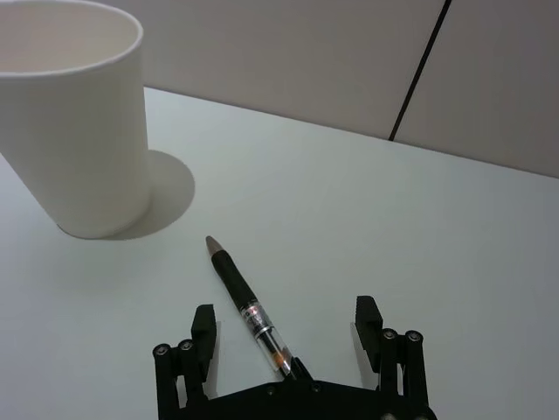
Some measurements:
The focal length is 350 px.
Input: If you measured straight from the surface at (x=502, y=160) to the surface at (x=144, y=146) with a ruler, what would you get?
Output: Approx. 31.5 centimetres
Input: Now determine: the surface at (x=144, y=146) or the surface at (x=330, y=122), which is farther from the camera?
Output: The surface at (x=330, y=122)
Input: From the camera's viewpoint, is the surface at (x=467, y=330) closer in than the surface at (x=77, y=393)? Yes or no?
Output: No
Input: Report the depth value at the surface at (x=106, y=234).
Output: Approx. 22.6 centimetres
